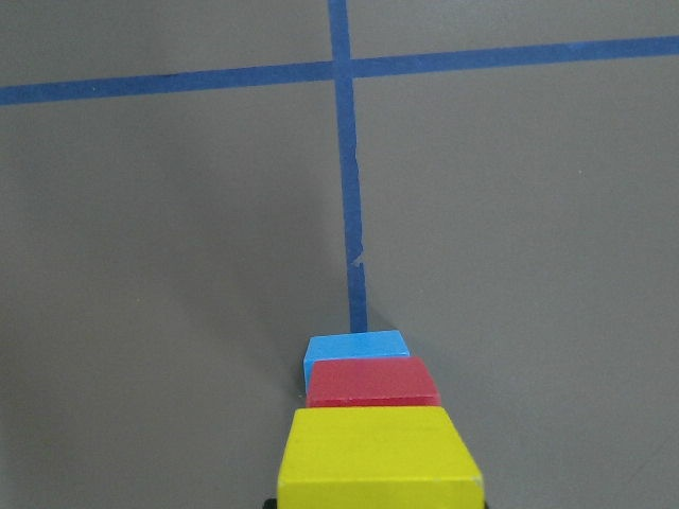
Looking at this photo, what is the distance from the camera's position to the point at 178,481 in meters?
0.288

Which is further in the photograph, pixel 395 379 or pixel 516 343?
pixel 516 343

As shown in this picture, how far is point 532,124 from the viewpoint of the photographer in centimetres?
26.8

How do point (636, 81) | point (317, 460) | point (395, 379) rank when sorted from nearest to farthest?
point (317, 460), point (395, 379), point (636, 81)

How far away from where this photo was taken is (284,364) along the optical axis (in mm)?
281

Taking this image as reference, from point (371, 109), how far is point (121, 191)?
146 mm

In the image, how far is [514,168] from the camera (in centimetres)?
27.0

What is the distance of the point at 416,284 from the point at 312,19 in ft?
0.509

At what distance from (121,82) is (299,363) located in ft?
0.605

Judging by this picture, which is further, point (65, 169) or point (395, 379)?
point (65, 169)

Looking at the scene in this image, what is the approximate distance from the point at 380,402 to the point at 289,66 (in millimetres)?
184

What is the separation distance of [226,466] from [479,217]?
20.3cm

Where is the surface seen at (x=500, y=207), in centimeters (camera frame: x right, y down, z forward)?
(8.9, -2.7, 27.2)

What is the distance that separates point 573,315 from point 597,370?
0.035 metres

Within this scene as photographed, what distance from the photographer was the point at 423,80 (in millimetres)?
267

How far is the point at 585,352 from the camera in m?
0.278

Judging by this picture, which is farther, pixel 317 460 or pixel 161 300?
pixel 161 300

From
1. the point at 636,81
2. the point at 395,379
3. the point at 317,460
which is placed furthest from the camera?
the point at 636,81

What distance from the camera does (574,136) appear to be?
269 millimetres

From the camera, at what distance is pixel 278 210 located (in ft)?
0.899

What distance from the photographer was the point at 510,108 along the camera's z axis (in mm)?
268

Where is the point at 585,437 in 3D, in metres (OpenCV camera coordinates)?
(0.141, 0.104, 0.282)

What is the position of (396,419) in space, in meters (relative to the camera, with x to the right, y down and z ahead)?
(0.018, 0.053, 0.160)
